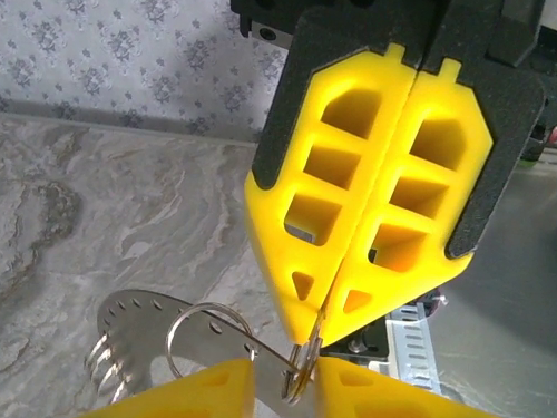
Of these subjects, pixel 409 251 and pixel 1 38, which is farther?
pixel 1 38

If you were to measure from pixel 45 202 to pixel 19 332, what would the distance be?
186 millimetres

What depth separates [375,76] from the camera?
0.288ft

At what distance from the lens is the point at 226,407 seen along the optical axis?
6.9cm

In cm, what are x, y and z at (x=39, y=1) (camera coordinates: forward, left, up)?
(62.7, 34.4, 29.8)

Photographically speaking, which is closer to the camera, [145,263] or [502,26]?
[502,26]

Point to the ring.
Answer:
(206,336)

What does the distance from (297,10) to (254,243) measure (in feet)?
0.213

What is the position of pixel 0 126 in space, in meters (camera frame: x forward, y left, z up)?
(0.643, 0.413, 0.122)

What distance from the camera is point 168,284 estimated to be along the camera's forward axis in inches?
18.58

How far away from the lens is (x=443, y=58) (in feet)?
0.286

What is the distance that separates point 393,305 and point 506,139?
0.136ft

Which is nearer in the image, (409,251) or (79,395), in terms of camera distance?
(409,251)

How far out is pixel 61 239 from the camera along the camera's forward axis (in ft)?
1.646

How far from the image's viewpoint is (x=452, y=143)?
9.2 cm

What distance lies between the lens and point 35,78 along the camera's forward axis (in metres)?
0.710

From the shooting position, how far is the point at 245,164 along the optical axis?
63.8cm

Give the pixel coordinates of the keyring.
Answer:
(169, 338)

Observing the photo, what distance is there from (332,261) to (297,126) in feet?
0.094
